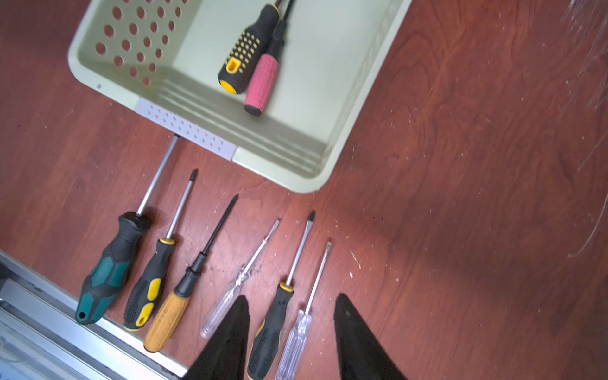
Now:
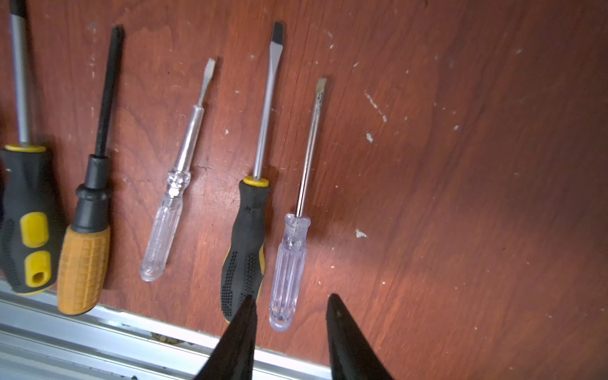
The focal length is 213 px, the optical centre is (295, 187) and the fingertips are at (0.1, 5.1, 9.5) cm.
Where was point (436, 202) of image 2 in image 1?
[387, 322]
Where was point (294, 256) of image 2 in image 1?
[299, 340]
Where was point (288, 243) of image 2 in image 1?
[298, 329]
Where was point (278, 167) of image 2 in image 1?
[299, 280]
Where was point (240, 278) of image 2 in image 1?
[267, 347]
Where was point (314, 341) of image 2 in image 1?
out of view
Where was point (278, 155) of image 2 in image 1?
[300, 273]
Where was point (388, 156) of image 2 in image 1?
[360, 287]
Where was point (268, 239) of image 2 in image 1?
[284, 324]
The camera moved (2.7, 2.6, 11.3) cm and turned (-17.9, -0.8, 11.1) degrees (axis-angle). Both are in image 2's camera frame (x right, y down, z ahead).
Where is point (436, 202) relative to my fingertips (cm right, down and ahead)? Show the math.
Same point in image 1: (387, 322)
Lens distortion: small
With the camera's turn undone = (387, 322) rotated by (17.9, 0.8, -11.1) degrees = (395, 226)
Parallax in x = 395 - 436 = -41 px
Pixels from centre = 395 - 295 = 100 px
Depth = (focal length × move right - pixels from centre × move ahead) / parallax = (213 × 2.7 - 100 × 11.3) / (-41) = (575.1 - 1130) / (-41) = -554.9 / (-41) = 13.5 cm
Right of the camera = (x - centre x) × depth / focal length = (436 - 295) × 13.5 / 213 = 8.9 cm
Down from the camera = (y - centre y) × depth / focal length = (202 - 187) × 13.5 / 213 = 1.0 cm
Offset = (right, down, depth) - fingertips = (8.9, 1.0, 13.5) - (0.1, 5.1, 9.5) = (8.8, -4.1, 4.0) cm
If I closed now, would that point be between the fingertips? no
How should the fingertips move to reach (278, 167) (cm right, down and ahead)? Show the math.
Same point in image 1: (299, 280)
Lens distortion: small, but non-square pixels can throw off triangulation
Depth ≈ 12.6 cm
Right of the camera = (x - centre x) × depth / focal length = (278 - 295) × 12.6 / 213 = -1.0 cm
Down from the camera = (y - centre y) × depth / focal length = (167 - 187) × 12.6 / 213 = -1.2 cm
Offset = (right, down, depth) - fingertips = (-1.0, -1.2, 12.6) - (0.1, 5.1, 9.5) = (-1.1, -6.3, 3.1) cm
If I closed now, would that point be between the fingertips? no
